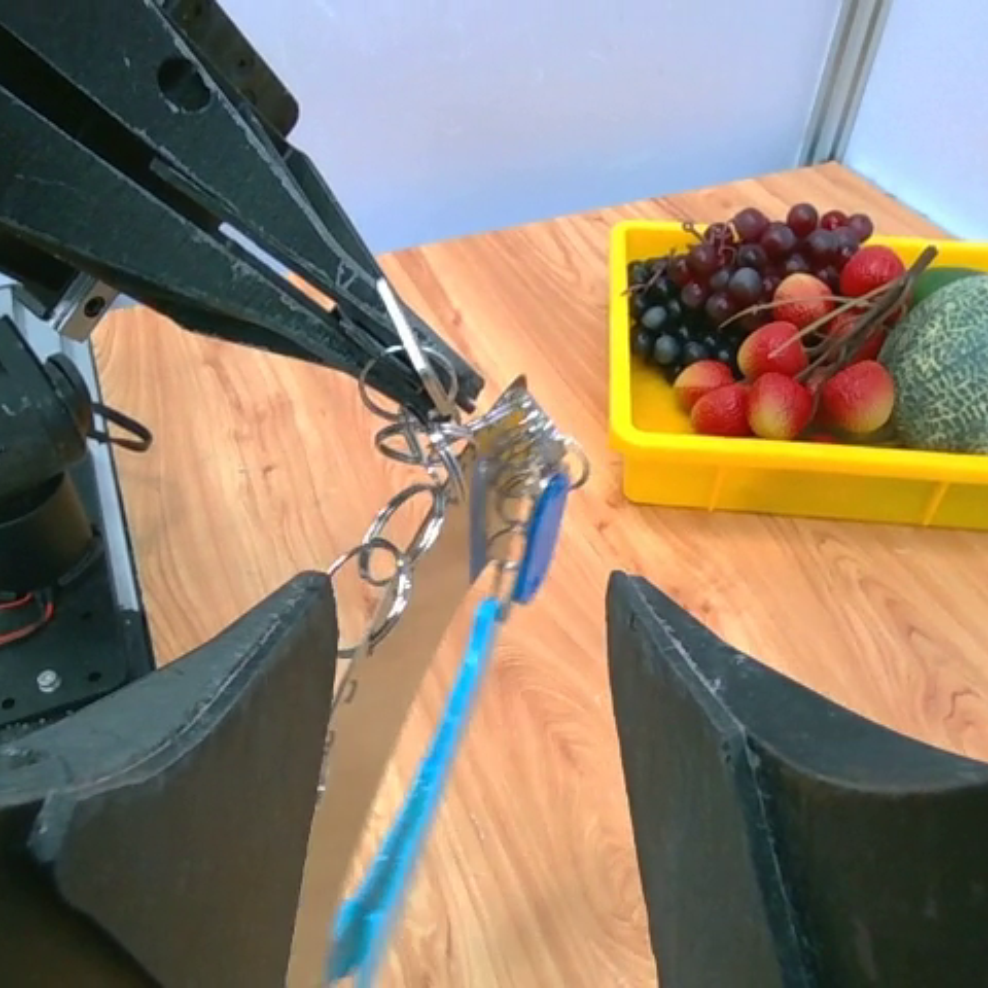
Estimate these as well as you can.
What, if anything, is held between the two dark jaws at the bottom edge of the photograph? Nothing appears to be gripped between them.
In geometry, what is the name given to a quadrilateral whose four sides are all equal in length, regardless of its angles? Such a quadrilateral is called a rhombus.
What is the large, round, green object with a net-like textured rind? A melon, possibly artificial.
In this picture, the yellow fruit tray at (931, 505) is left of the gripper or right? Use a full sentence. Compared with the jaws, the yellow fruit tray at (931, 505) is off to the right.
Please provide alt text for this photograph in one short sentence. Dark robotic grippers and a bunch of metal rings with blue tags appear above a wooden table beside a yellow container of fruit.
